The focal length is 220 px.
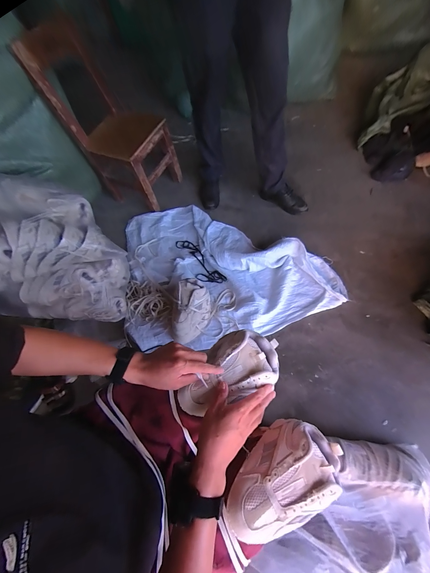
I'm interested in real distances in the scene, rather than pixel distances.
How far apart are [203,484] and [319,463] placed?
0.668ft

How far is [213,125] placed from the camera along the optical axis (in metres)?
0.943

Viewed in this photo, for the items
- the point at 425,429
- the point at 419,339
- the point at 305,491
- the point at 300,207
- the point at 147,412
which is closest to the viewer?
the point at 305,491

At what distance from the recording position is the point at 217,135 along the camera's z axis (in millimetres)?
997

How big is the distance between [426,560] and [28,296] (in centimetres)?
136.9

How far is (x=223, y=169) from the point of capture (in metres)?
1.160

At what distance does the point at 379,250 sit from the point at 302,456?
3.371ft

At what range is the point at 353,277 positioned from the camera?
0.981 m

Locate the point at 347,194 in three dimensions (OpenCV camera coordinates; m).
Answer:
(0.681, -0.459, 1.136)

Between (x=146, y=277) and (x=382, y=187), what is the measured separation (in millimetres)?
1265

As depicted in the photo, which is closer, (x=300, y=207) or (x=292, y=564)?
(x=292, y=564)

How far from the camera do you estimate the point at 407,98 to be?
1108 millimetres

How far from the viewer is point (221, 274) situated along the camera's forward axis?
39.98 inches

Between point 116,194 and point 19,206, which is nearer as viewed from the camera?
point 19,206

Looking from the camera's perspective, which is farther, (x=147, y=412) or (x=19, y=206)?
(x=19, y=206)

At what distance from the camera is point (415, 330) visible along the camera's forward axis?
33.28 inches

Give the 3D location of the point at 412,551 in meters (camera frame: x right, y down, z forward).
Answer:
(0.497, 0.667, 0.468)

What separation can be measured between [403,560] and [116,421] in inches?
30.59

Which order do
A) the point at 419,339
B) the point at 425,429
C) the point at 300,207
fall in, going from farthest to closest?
the point at 300,207
the point at 419,339
the point at 425,429

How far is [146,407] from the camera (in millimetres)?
430

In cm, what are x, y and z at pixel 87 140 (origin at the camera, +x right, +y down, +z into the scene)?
(-46.6, -53.3, 91.1)

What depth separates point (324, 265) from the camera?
38.85 inches
